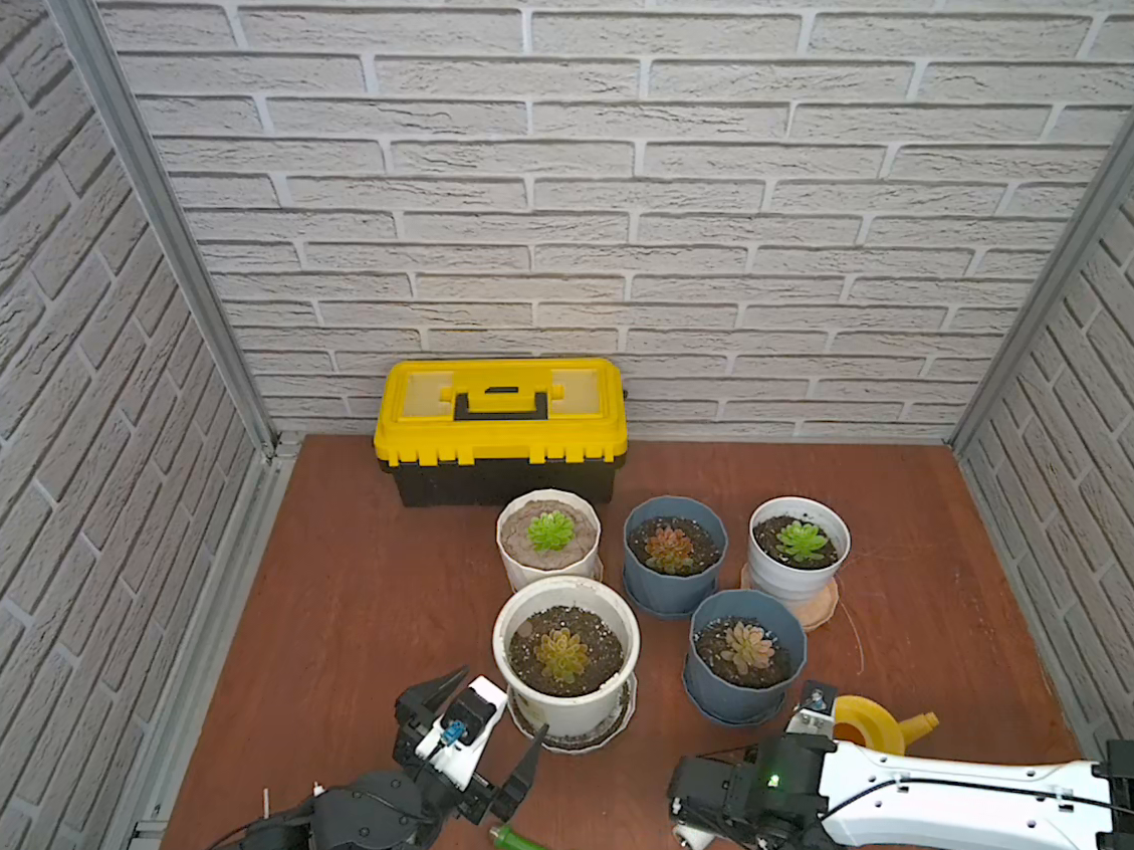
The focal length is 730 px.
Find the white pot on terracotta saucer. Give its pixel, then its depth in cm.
(798, 545), 97.1 cm
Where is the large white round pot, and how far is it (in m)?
(567, 646), 0.855 m
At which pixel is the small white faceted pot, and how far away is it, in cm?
(540, 534), 94.9 cm
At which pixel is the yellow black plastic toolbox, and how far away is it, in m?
(477, 441), 1.018 m
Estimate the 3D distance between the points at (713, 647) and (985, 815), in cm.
44.3
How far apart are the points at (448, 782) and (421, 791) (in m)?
0.083
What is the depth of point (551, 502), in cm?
100.8
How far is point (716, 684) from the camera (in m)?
0.825
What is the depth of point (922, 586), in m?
1.058
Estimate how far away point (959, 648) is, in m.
0.991
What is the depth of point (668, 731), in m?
0.917
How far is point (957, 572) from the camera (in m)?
1.071
